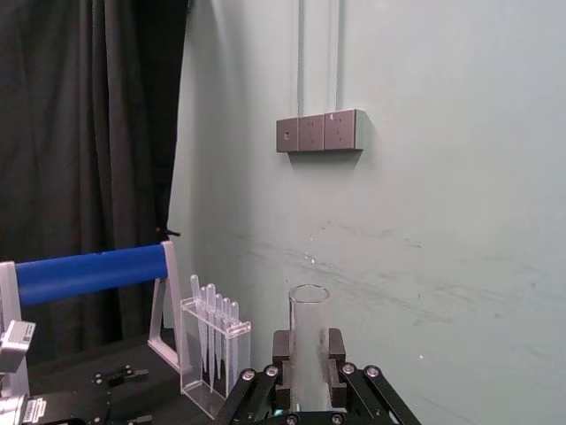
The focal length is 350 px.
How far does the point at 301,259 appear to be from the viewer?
97.3cm

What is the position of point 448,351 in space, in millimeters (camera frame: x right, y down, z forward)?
(319, 263, 680)

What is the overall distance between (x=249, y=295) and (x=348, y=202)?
522 millimetres

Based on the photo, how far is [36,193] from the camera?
1.115 meters

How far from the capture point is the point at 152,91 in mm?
1210

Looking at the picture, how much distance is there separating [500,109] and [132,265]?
0.735m

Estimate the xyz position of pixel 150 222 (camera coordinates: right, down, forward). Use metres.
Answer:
(-0.406, 0.013, 1.040)

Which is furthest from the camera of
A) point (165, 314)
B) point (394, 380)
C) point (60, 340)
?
point (60, 340)

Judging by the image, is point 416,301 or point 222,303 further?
point 416,301

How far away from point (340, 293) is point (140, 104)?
78.5cm

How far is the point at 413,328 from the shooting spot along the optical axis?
2.406ft

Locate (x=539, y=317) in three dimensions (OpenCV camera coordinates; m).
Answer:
(0.414, 0.162, 0.563)

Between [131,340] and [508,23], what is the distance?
103.0 centimetres

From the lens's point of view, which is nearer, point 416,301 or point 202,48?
point 416,301

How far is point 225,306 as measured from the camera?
586 millimetres

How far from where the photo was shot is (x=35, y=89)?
1.074 m

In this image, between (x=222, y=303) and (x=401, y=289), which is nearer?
(x=222, y=303)

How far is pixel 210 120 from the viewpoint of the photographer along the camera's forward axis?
127.4 centimetres

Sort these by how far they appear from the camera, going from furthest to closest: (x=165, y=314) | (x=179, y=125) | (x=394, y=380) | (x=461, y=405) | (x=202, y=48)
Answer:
(x=179, y=125), (x=202, y=48), (x=165, y=314), (x=394, y=380), (x=461, y=405)

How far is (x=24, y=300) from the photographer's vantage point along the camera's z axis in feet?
1.873

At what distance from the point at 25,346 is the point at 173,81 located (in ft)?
3.627

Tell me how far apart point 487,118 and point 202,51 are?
105.1 cm

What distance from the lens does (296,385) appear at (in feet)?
0.486
